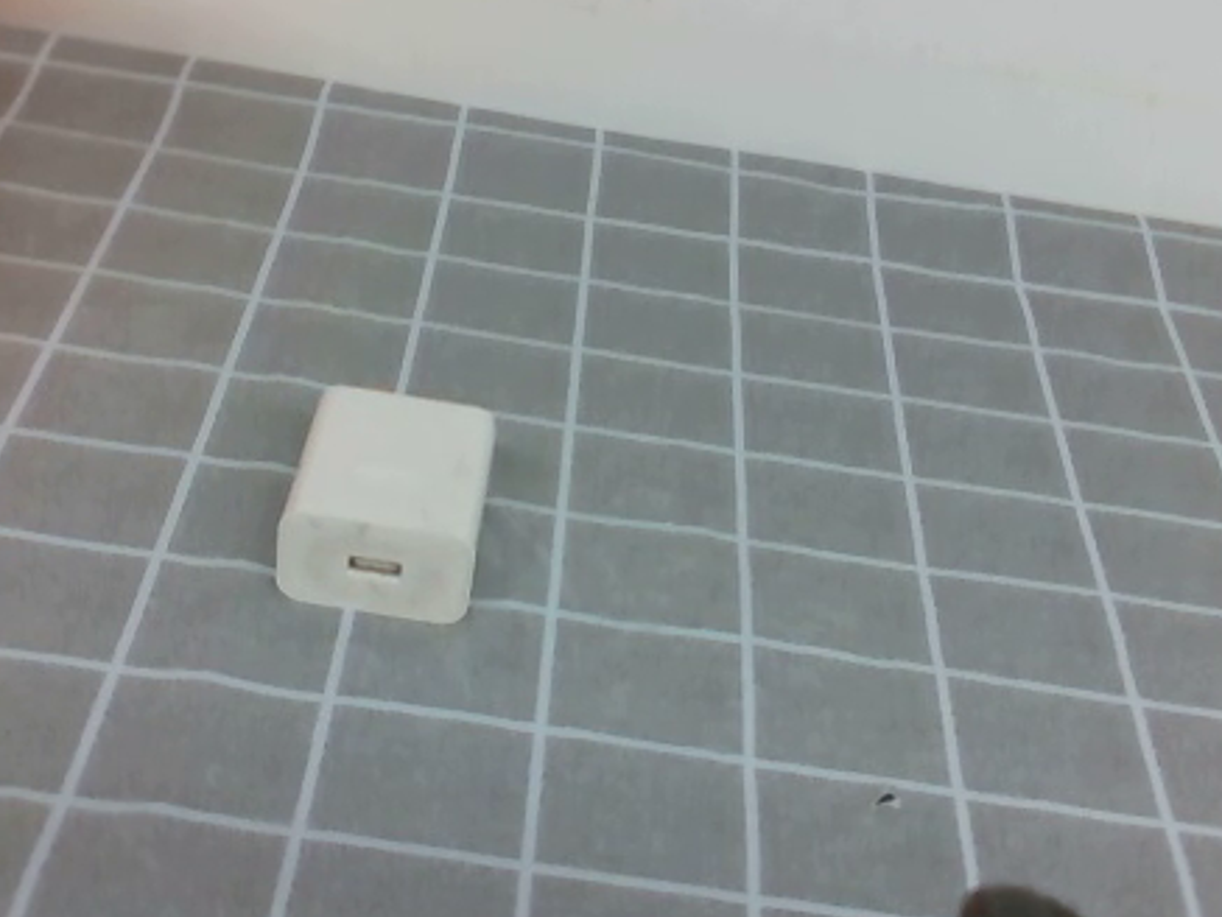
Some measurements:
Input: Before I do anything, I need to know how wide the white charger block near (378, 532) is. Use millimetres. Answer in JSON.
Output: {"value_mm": 44}
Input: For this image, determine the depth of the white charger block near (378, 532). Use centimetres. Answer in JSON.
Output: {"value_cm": 38.8}
